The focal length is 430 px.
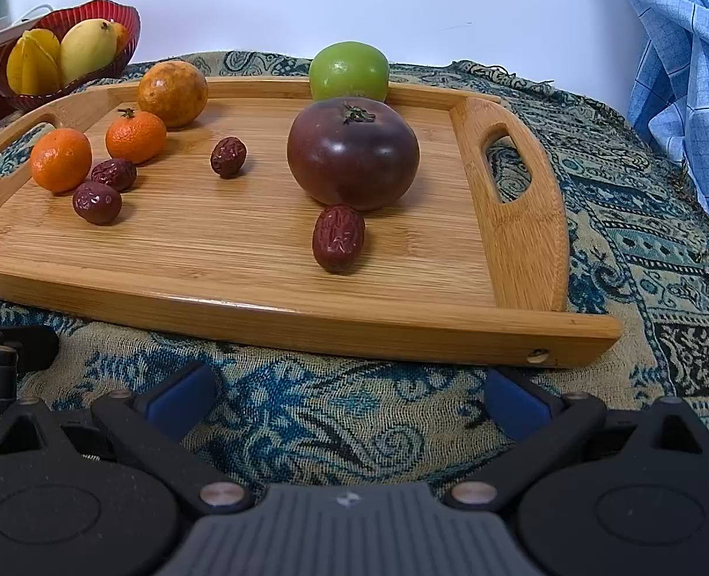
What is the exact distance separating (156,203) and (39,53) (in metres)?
0.35

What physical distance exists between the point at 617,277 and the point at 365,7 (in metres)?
0.56

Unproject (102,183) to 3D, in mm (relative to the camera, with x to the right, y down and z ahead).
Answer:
(-132, -53, 194)

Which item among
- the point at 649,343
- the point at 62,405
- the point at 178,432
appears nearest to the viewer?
the point at 178,432

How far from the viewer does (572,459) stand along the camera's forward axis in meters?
0.07

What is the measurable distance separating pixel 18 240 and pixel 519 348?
255 mm

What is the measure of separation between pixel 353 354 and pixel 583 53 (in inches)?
26.39

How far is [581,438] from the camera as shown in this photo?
7.0cm

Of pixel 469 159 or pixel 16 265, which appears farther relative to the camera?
pixel 469 159

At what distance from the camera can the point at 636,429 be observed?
0.07 meters

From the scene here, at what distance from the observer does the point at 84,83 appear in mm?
394

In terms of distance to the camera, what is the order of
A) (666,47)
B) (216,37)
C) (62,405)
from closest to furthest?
(62,405)
(666,47)
(216,37)

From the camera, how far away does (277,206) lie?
21.5cm

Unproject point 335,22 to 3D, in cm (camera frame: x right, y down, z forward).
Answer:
(-2.9, -40.2, 56.8)

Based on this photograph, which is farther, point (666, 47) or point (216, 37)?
point (216, 37)

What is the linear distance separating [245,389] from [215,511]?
96 millimetres

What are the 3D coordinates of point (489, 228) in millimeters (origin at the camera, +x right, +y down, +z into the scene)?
(66, -29, 203)

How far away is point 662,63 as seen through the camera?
461 millimetres

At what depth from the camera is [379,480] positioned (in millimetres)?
131

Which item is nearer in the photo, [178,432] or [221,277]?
[178,432]

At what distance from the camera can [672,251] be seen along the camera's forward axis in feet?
0.74

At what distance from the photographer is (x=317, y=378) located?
0.500 feet

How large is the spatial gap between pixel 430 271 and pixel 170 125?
21.8cm
